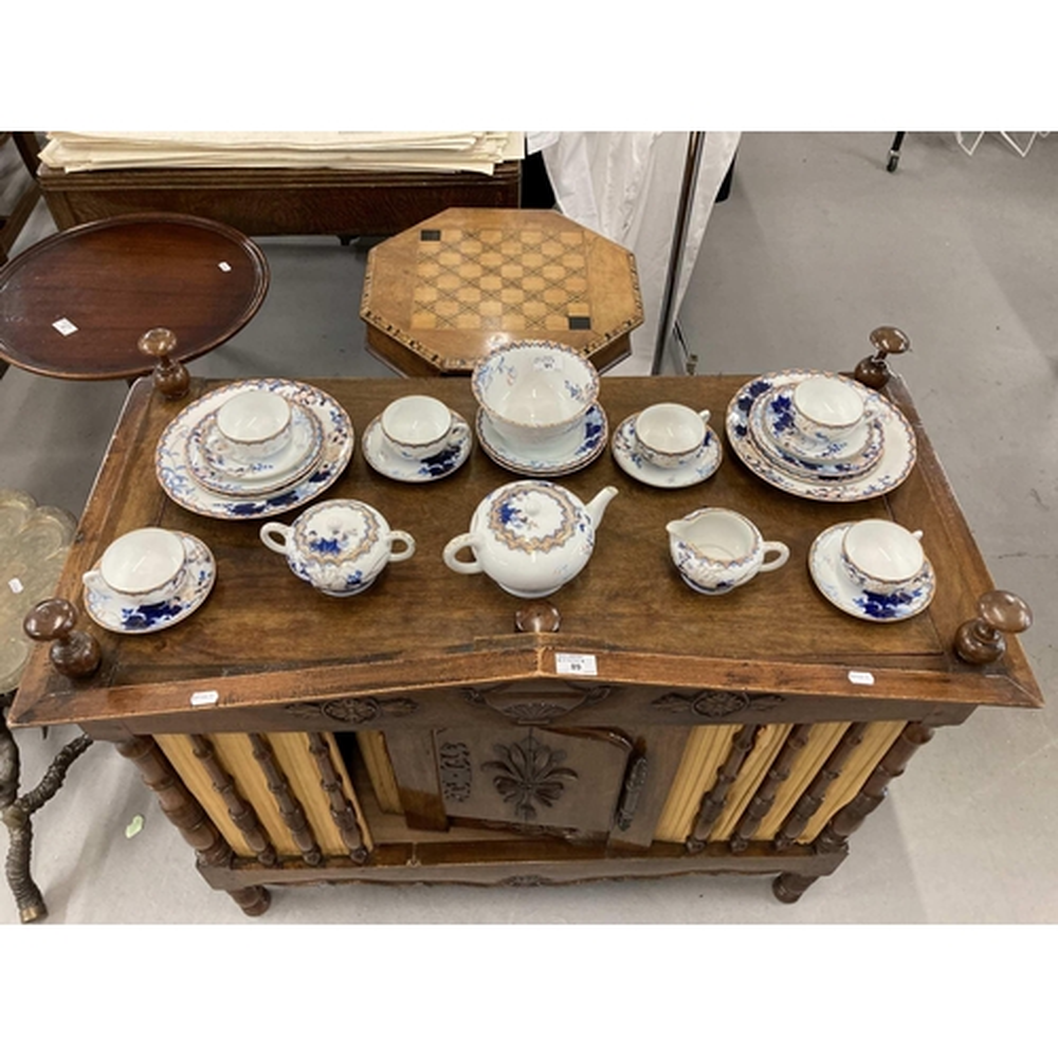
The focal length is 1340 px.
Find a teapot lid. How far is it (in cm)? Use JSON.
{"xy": [532, 517], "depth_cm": 137.4}
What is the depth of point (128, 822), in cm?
195.7
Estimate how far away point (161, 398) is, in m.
1.607
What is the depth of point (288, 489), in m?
1.482
